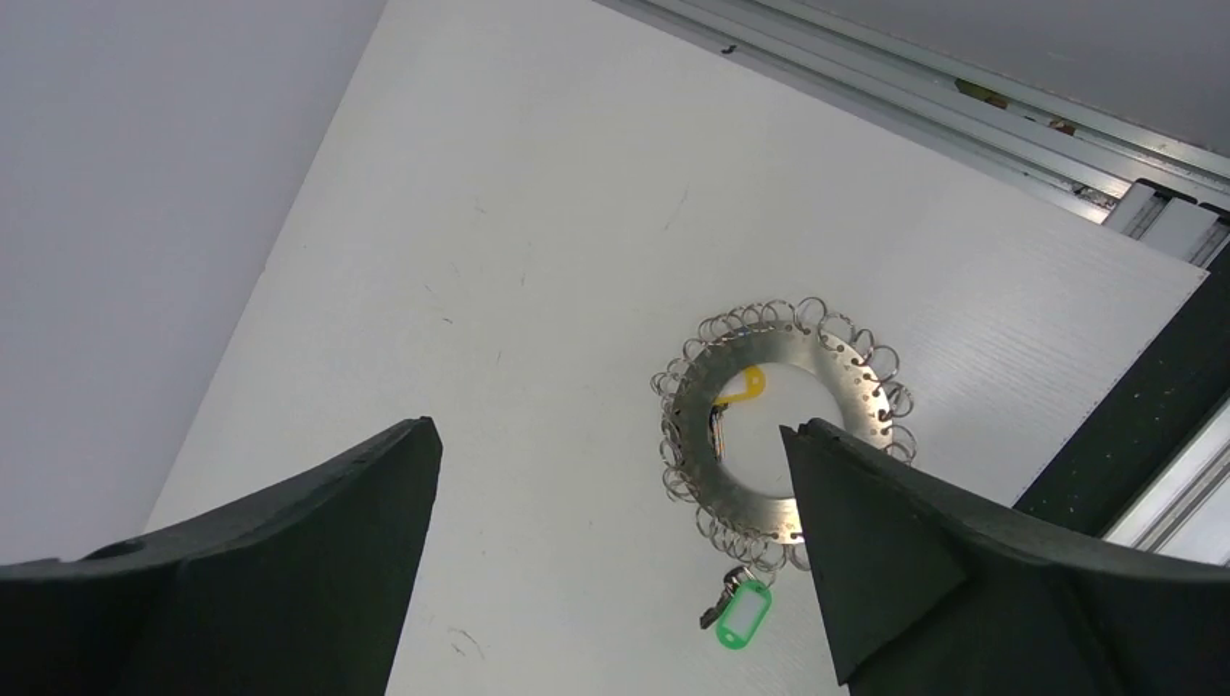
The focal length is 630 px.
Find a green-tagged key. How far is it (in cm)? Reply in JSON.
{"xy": [749, 605], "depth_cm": 40.0}
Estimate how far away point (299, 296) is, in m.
0.667
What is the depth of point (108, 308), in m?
0.616
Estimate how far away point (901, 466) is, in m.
0.107
